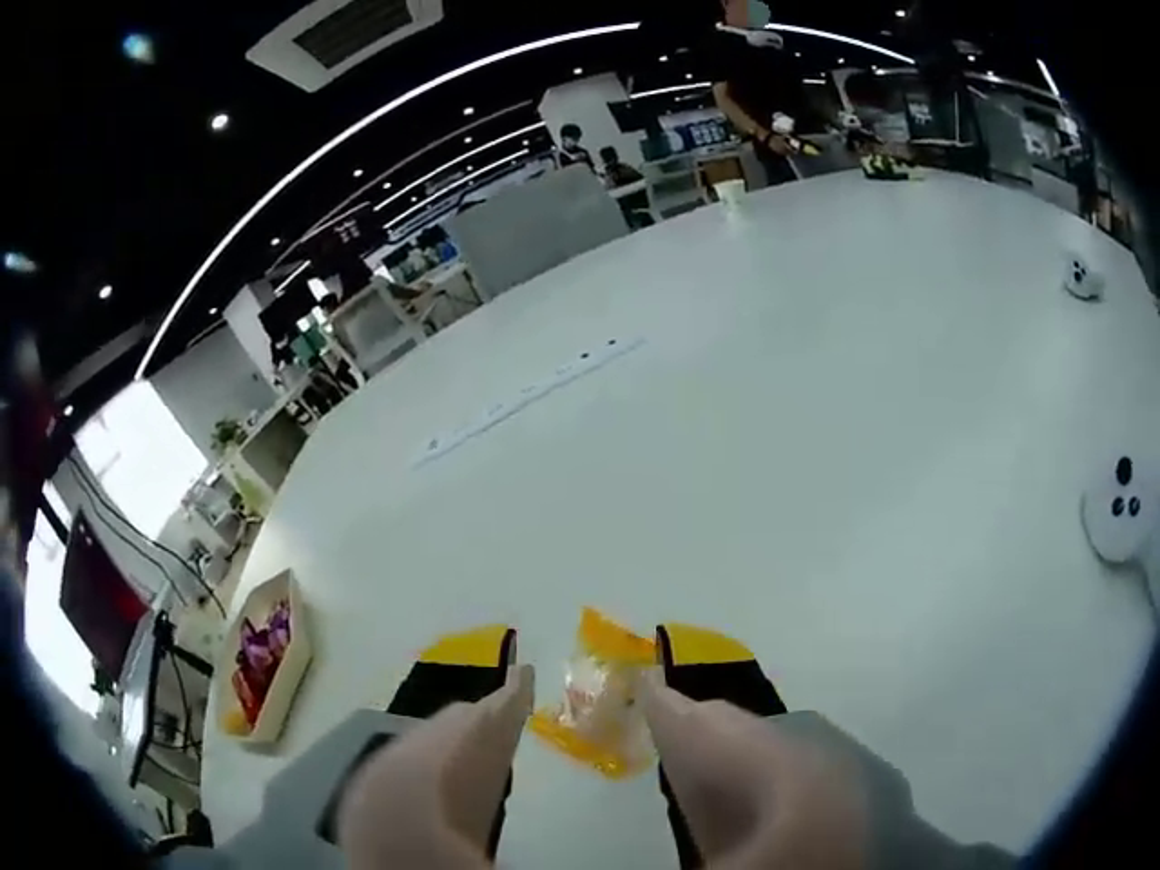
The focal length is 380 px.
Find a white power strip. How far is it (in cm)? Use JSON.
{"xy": [586, 361], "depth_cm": 41.1}
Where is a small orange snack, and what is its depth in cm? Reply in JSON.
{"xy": [599, 725], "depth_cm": 12.8}
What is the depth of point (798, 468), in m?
0.201
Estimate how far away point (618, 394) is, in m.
0.336
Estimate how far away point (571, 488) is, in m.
0.271
